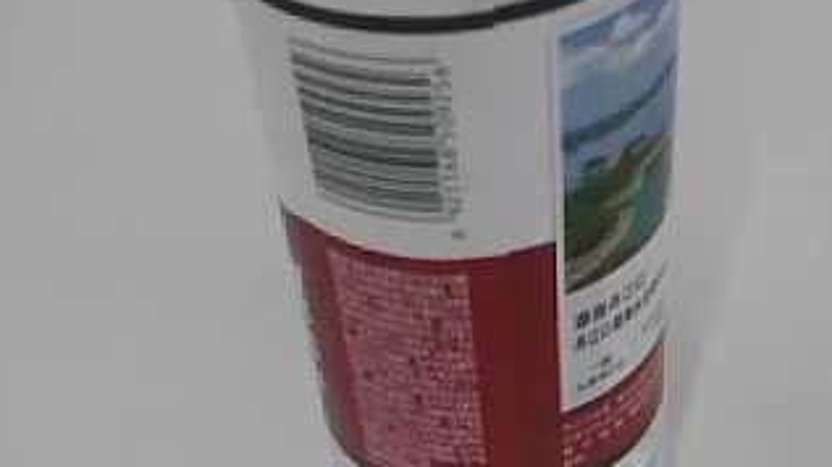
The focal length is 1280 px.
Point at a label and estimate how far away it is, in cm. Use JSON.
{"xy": [471, 163], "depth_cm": 17.4}
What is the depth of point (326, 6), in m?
0.16
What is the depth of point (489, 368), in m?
0.20
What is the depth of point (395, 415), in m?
0.21
